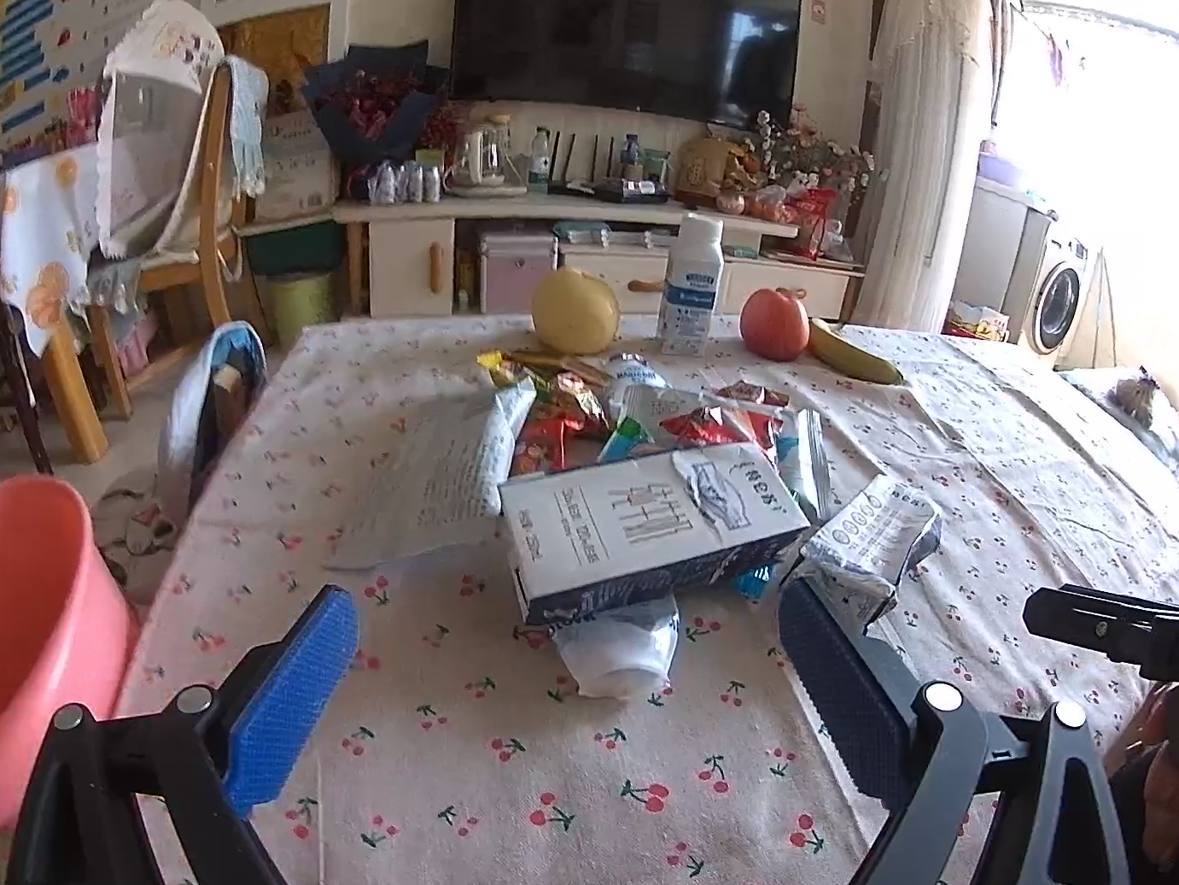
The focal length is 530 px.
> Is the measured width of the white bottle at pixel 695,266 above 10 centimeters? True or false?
False.
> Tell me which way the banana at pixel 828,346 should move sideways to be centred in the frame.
Left.
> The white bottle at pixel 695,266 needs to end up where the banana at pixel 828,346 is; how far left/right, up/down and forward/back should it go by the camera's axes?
Right by 16.7 centimeters, down by 5.9 centimeters and forward by 5.9 centimeters.
